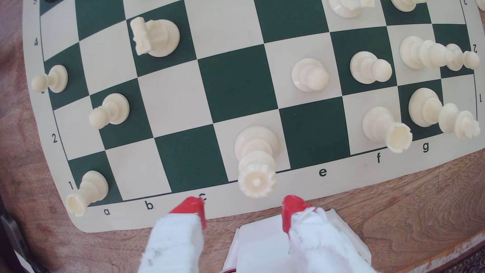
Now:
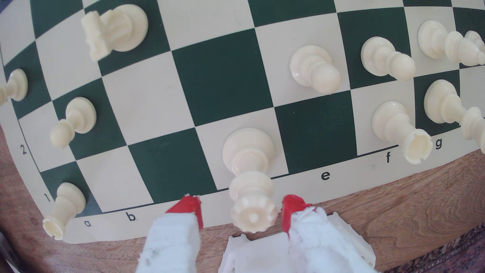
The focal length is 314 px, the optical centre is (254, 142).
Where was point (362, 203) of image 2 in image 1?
[356, 201]
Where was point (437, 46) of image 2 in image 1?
[415, 56]
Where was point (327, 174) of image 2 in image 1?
[324, 170]
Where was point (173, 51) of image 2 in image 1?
[198, 60]
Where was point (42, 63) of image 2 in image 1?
[83, 61]
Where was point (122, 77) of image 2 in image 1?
[155, 78]
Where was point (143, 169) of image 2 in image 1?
[165, 160]
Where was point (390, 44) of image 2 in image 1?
[374, 56]
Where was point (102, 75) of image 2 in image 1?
[138, 76]
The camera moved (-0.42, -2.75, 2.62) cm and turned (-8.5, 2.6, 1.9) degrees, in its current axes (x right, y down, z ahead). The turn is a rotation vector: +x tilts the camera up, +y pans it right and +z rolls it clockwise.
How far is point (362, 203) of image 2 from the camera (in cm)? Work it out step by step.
Match in image 1: (356, 201)
Lens distortion: too large to triangulate
Depth ≈ 16.7 cm
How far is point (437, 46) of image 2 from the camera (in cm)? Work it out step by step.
Match in image 1: (415, 56)
Lens distortion: too large to triangulate
Depth ≈ 11.5 cm
